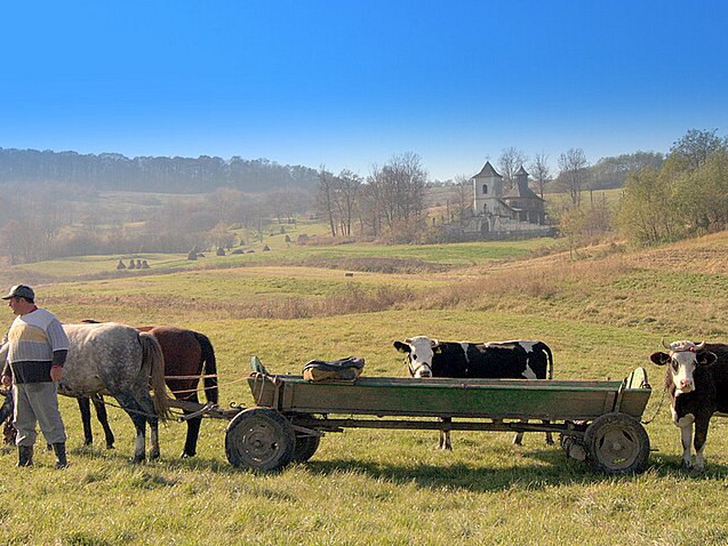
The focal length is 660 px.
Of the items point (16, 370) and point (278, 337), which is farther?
point (278, 337)

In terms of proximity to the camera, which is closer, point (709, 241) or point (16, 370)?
point (16, 370)

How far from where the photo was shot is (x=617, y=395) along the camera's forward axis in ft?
25.0

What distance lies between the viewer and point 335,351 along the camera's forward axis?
784 inches

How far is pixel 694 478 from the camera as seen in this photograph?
24.5ft

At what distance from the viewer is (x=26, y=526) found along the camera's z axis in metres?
5.45

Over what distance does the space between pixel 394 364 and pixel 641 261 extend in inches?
1096

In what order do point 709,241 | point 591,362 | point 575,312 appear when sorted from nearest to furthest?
point 591,362, point 575,312, point 709,241

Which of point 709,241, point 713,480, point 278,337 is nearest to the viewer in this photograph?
point 713,480

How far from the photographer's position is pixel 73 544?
5154mm

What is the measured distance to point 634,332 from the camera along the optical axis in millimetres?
25474

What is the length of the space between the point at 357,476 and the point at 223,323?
19643mm

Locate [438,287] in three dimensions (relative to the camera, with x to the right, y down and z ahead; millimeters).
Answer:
(4663, 900, 41374)

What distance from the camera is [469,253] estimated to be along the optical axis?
73.4 m

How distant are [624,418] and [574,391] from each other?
2.12 ft

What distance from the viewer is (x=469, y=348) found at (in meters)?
10.6

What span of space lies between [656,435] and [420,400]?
4.96 m

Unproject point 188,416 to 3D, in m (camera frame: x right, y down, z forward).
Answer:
(-2.18, 1.78, 8.36)

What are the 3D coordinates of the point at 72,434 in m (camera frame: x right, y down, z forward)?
(-4.67, 2.60, 10.91)

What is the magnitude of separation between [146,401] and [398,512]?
13.7 feet

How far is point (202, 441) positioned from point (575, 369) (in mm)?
10691

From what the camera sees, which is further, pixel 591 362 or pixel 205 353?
pixel 591 362

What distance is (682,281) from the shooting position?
33824mm
